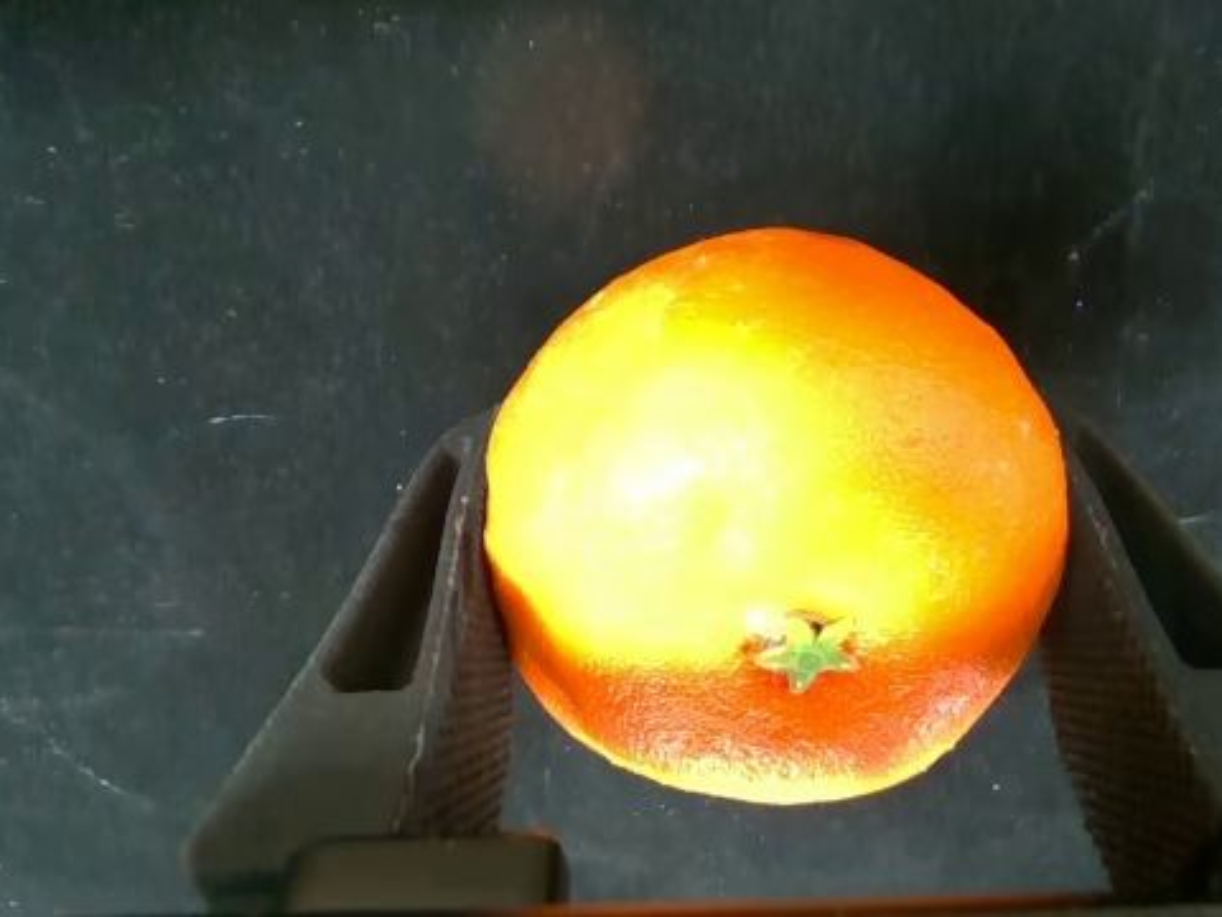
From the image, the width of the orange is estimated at 6.3 centimeters.
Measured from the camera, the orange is 7.5 centimeters away.
